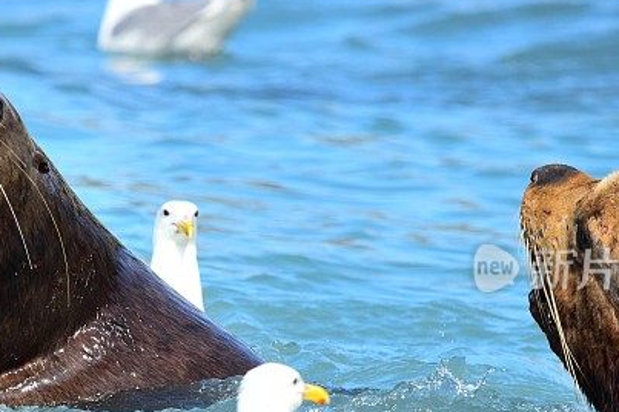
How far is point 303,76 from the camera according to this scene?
30.6 meters

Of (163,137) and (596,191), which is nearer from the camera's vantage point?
(596,191)

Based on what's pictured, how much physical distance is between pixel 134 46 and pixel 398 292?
1217 centimetres

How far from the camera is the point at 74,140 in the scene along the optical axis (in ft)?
83.8

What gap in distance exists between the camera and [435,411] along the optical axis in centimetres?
1482

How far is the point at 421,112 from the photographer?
92.2ft

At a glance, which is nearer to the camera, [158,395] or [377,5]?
[158,395]

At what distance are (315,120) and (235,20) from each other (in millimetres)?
4057

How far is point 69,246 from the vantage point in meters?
14.1

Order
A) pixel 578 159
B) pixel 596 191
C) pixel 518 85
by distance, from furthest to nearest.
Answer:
pixel 518 85, pixel 578 159, pixel 596 191

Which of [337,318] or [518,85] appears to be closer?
[337,318]

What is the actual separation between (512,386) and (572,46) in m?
16.0

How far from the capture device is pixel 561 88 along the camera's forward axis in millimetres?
30194

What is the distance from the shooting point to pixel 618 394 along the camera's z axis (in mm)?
13154

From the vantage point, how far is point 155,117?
27417 millimetres

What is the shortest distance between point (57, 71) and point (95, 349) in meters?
16.1

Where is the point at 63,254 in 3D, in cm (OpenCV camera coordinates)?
(-80, 16, 1409)

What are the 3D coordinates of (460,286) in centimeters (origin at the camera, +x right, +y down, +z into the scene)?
(70, 38, 2027)

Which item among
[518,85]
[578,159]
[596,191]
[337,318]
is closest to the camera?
[596,191]

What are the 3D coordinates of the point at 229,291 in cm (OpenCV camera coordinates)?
(-36, 39, 1970)

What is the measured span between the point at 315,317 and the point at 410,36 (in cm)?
1471

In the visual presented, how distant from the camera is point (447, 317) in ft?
62.2

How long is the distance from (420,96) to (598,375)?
628 inches
